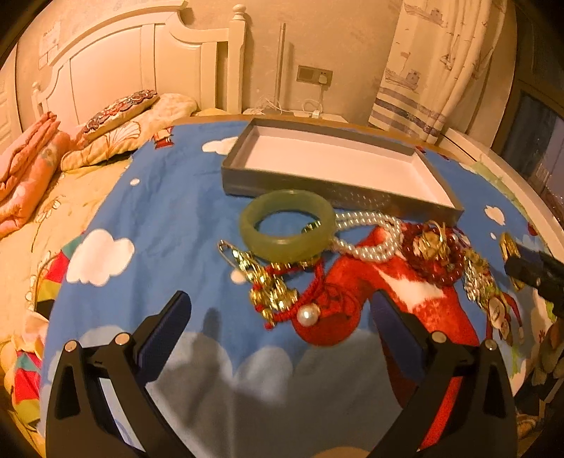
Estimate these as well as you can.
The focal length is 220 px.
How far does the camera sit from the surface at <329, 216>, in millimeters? 166 mm
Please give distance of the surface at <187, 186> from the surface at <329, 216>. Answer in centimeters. 15.5 cm
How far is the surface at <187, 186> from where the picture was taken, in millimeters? 220 mm
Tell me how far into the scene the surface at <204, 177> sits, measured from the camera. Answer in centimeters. 23.5 cm
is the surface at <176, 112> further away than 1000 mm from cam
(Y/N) N
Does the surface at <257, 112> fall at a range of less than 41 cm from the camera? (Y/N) N
